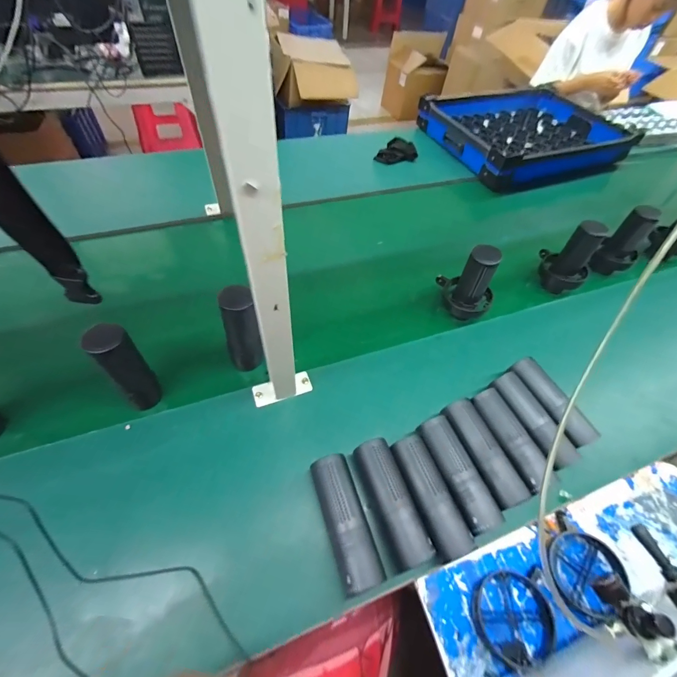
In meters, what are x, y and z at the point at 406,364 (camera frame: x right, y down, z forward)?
(0.140, 0.053, 0.698)

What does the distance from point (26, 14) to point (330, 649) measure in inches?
72.25

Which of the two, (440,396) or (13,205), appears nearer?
(13,205)

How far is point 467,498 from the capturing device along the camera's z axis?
468mm

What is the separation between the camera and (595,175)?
1.204m

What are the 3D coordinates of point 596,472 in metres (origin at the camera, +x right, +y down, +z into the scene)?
(0.480, 0.249, 0.629)

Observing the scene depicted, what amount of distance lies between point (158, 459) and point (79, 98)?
5.205 feet

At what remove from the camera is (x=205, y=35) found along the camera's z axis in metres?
0.194

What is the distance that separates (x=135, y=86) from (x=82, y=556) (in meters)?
1.544

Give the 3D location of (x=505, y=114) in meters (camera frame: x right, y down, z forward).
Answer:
(0.688, -0.924, 1.390)

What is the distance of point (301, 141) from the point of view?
1069mm

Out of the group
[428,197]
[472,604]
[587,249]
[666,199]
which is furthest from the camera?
[666,199]

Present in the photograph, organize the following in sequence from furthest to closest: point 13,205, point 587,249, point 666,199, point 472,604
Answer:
point 666,199 → point 587,249 → point 472,604 → point 13,205

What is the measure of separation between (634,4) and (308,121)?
169.8 centimetres

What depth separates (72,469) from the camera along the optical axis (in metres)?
0.490

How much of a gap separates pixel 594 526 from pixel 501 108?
1605mm

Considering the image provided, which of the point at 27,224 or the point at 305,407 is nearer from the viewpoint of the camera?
the point at 27,224

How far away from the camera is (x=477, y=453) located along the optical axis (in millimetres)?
504

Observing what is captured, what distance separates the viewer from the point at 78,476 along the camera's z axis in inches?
19.30

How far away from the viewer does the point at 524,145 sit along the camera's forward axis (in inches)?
47.88

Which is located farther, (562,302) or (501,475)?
(562,302)

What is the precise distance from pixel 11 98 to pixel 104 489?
147.1cm

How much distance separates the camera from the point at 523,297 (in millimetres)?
881
